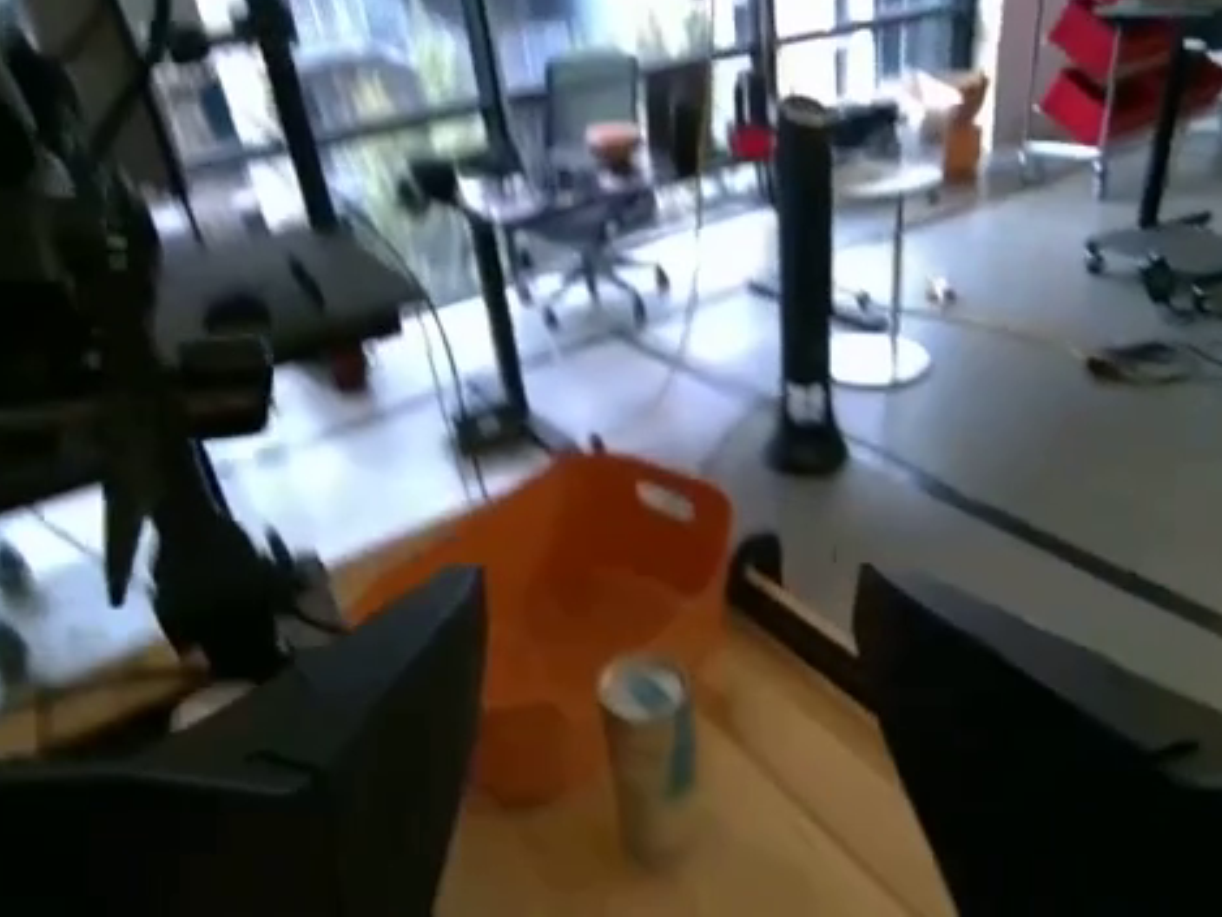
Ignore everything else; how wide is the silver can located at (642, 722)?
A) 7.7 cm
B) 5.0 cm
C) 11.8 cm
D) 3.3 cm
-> B) 5.0 cm
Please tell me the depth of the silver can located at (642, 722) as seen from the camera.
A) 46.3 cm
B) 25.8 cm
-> A) 46.3 cm
